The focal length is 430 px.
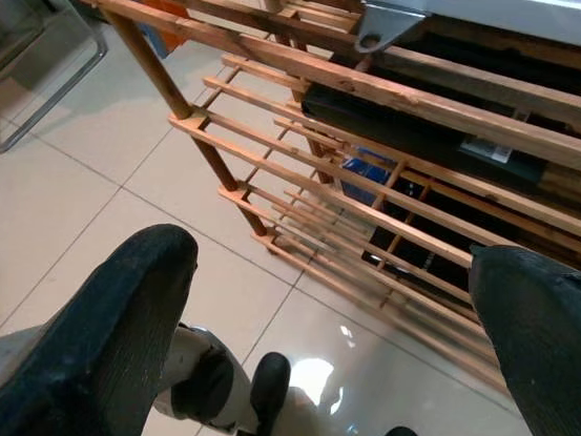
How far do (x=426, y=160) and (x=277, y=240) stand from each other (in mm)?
523

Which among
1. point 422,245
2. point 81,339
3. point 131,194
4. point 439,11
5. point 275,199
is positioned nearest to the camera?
point 81,339

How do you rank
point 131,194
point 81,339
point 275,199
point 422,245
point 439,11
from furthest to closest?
point 131,194
point 275,199
point 422,245
point 439,11
point 81,339

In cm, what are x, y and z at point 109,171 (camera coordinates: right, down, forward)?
(-47.2, -12.1, 111.6)

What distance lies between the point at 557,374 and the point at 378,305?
30.49 inches

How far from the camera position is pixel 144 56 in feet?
1.518

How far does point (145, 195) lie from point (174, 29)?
2.454 feet

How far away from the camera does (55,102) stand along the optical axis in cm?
129.5

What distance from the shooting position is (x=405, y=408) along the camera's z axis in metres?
0.738

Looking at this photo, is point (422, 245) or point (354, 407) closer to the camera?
point (422, 245)

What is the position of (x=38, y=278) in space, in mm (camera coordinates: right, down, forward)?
(-598, 144, 1018)

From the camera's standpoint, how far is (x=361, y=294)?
0.836 metres

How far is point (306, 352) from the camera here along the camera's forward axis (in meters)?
0.816

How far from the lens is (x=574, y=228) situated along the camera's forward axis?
0.311m

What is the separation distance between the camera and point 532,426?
0.080m

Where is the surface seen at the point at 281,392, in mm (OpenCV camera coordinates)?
(-17, 309, 754)

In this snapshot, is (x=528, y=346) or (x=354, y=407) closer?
(x=528, y=346)

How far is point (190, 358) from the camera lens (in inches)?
17.94

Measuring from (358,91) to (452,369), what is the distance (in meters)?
0.634

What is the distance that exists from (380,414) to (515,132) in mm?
649

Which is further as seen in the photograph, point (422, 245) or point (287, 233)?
point (287, 233)

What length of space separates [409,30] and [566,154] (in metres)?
0.124

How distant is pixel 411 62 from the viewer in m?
0.265
